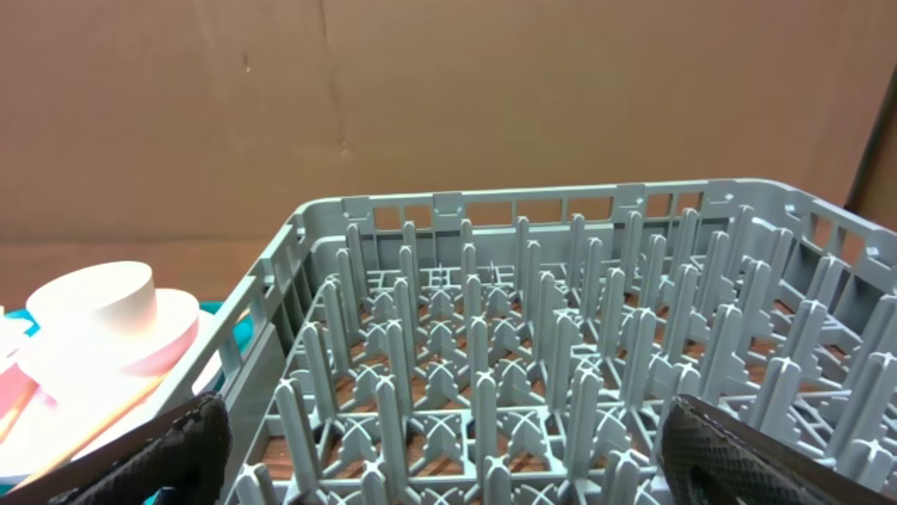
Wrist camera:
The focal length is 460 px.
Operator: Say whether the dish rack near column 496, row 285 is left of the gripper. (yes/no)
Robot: No.
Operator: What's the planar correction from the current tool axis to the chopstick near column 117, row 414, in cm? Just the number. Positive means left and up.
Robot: 22.4, -15.8
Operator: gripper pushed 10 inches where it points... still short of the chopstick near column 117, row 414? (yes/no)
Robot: No.
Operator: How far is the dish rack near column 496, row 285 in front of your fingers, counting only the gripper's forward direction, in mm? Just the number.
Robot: 339
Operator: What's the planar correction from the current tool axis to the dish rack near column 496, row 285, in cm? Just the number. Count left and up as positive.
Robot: -5.1, -15.5
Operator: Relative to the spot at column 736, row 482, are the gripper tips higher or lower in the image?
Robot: Higher.
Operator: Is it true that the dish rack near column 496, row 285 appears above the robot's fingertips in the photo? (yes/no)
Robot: Yes.
